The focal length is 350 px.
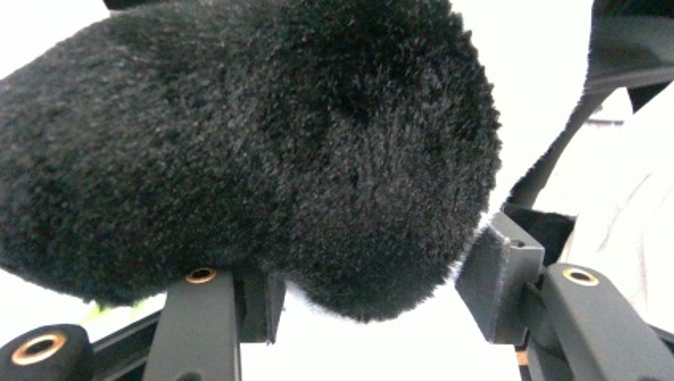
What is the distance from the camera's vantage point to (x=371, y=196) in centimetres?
6.8

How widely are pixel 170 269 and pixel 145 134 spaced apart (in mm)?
28

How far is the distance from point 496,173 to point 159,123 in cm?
6.5

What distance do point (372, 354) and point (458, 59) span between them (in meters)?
0.210

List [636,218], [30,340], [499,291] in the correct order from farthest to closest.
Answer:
[636,218] > [499,291] > [30,340]

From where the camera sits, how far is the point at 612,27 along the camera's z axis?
343 millimetres

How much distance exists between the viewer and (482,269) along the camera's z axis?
80mm

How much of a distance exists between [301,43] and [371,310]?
0.194 feet

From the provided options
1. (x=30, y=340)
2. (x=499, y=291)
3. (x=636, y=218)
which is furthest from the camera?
(x=636, y=218)

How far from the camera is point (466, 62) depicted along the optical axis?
0.063 m

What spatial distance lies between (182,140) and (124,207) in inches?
0.64

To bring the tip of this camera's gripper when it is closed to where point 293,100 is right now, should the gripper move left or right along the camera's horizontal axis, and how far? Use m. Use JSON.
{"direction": "left", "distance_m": 0.018}

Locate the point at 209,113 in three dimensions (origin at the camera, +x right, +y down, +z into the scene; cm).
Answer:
(-2.3, -1.4, 6.3)

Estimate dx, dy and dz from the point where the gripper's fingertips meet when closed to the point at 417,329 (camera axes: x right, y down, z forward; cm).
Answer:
(4.5, 8.9, 12.1)

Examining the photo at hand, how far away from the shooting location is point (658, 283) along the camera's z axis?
0.829ft

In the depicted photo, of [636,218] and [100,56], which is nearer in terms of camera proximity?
[100,56]

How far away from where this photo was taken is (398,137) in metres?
0.066

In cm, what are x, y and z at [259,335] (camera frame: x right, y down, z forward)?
(-1.7, 3.3, 7.8)

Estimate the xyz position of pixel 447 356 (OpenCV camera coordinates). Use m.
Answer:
(0.073, 0.109, 0.223)

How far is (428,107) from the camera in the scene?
0.064 meters

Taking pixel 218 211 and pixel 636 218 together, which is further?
pixel 636 218

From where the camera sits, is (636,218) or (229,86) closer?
(229,86)

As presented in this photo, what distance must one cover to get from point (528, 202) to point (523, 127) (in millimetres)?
502

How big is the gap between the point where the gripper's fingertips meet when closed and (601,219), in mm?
355

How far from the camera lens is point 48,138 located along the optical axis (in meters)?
0.057

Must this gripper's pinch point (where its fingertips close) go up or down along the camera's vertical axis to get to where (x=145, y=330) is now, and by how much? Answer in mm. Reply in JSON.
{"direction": "down", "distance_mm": 21}

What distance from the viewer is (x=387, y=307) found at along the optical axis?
8.0 centimetres
